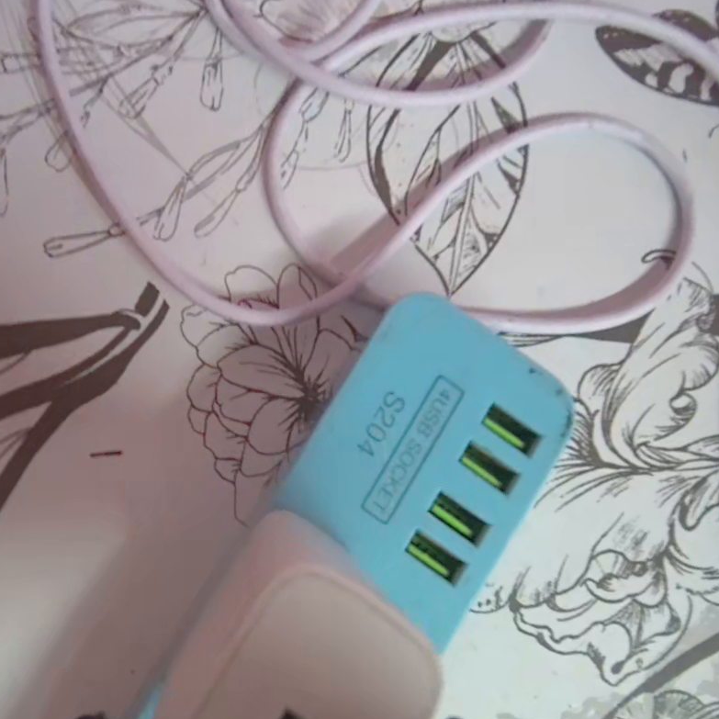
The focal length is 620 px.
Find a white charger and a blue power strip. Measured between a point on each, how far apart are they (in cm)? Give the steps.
White charger: pixel (304, 684), depth ≈ 7.5 cm
Blue power strip: pixel (426, 458), depth ≈ 13.7 cm
Offset in the image plane ≈ 3.7 cm
Depth offset = 13.7 - 7.5 = 6.2 cm
Total distance = √(offset in the image plane² + depth offset²) = √(3.7² + 6.2²) = 7.2 cm
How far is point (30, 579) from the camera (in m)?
0.16
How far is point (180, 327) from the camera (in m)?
0.17
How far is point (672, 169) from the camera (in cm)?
17.2
